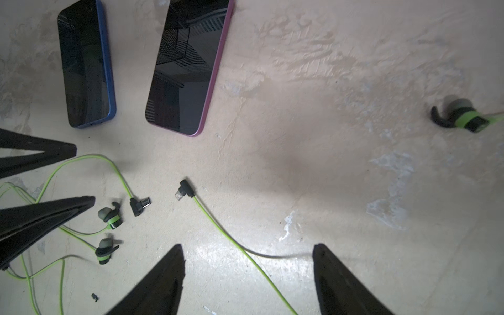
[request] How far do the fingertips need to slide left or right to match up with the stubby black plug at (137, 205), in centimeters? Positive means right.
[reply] -12.9
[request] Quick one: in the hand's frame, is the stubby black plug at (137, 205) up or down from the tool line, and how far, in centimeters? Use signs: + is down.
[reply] 5.0
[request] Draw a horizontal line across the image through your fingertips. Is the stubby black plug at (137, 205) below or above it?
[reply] Above
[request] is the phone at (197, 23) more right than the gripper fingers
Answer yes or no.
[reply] No
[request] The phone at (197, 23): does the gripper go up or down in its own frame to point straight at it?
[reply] up
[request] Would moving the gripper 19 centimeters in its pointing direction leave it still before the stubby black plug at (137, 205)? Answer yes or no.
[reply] No
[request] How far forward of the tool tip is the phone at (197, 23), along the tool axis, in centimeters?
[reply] 17.0
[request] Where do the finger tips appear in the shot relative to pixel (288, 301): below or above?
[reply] Above
